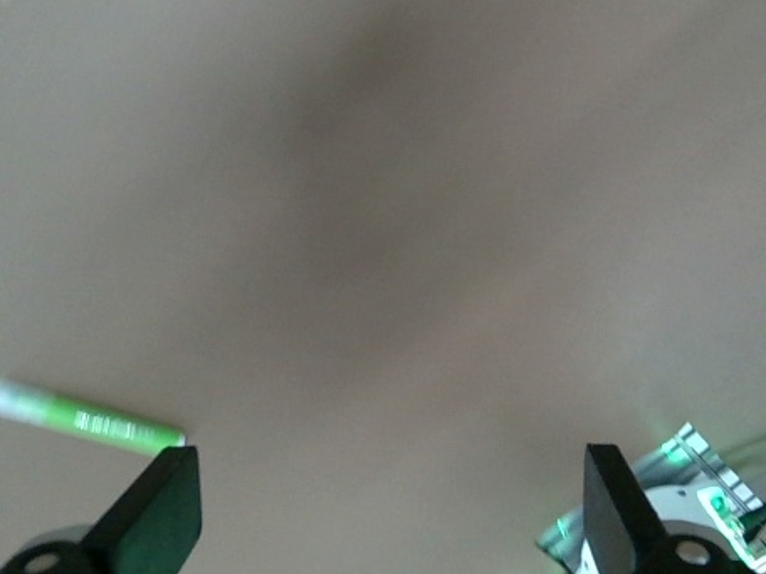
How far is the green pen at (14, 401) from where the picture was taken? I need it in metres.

0.443 metres

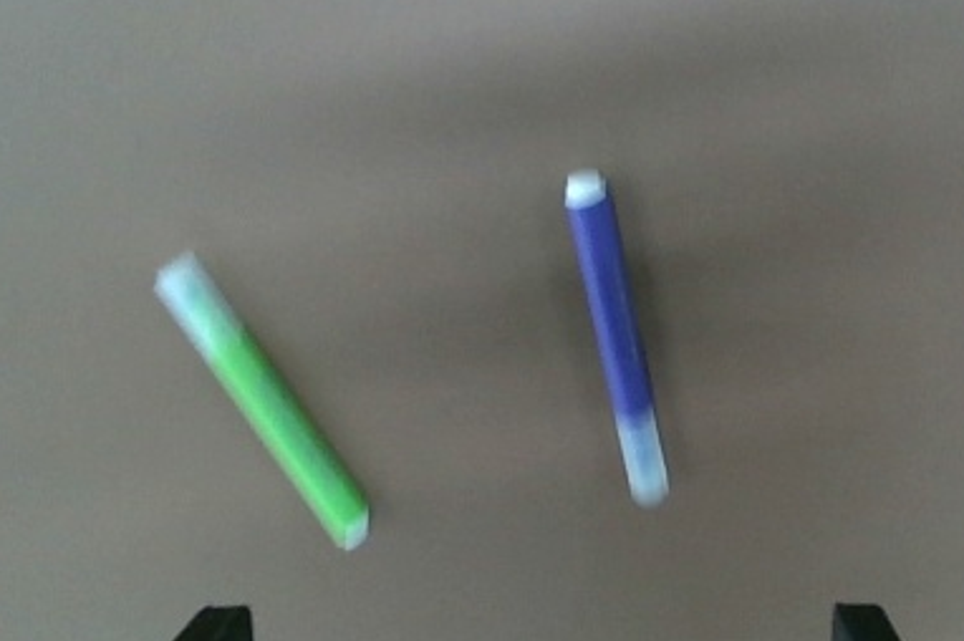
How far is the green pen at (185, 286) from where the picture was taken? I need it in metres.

0.371 metres

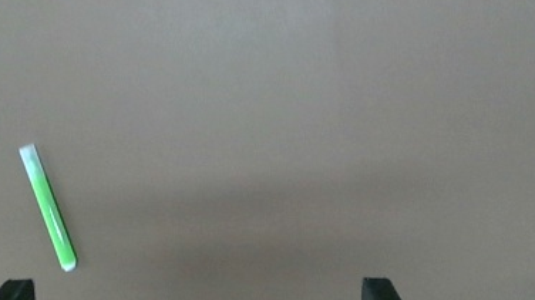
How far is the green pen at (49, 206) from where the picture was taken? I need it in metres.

0.559 metres

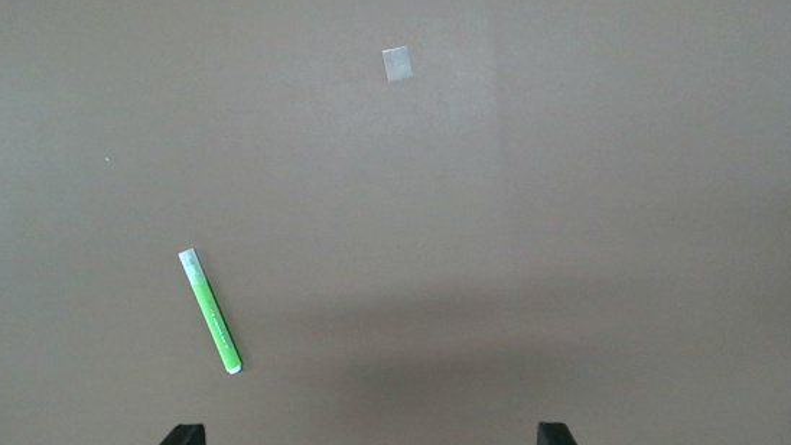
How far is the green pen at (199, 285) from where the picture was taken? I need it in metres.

0.559 metres

